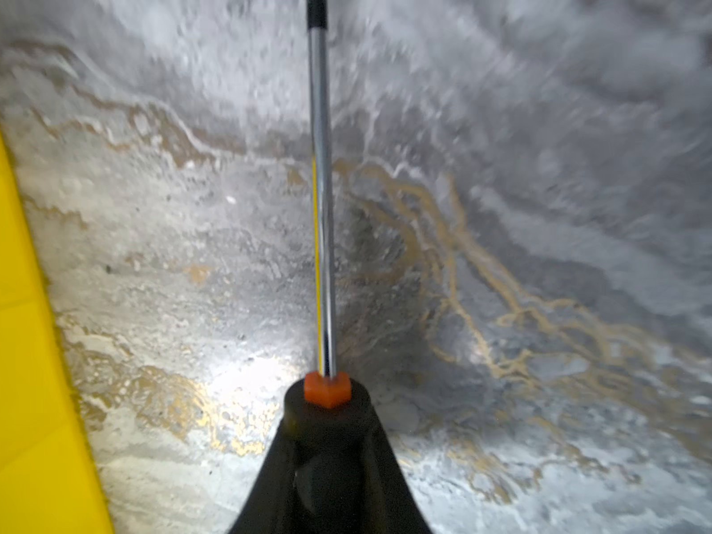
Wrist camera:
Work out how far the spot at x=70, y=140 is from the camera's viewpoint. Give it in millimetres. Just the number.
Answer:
96
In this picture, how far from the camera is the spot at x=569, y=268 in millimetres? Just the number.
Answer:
97
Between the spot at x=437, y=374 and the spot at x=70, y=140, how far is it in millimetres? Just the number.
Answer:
149
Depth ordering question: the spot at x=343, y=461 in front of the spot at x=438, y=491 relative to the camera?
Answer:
Yes.
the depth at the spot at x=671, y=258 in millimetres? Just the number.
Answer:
95
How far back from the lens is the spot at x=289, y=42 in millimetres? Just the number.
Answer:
88
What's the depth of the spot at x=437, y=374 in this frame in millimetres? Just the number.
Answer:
106
